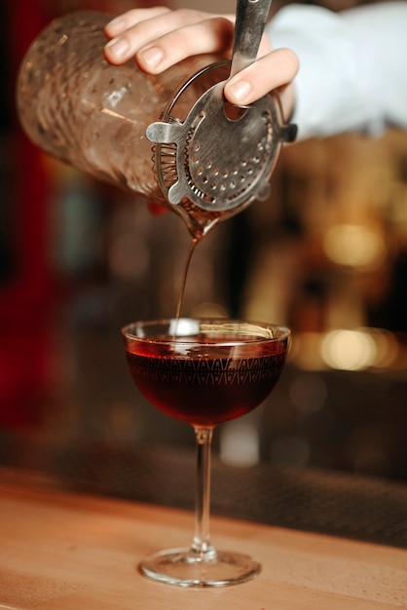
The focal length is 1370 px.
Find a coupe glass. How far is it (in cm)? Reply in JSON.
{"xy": [203, 401], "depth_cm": 75.5}
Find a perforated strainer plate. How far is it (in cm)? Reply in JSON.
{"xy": [221, 151], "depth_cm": 76.1}
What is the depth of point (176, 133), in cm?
73.2
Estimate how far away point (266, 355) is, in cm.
75.8
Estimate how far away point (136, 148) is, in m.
0.771
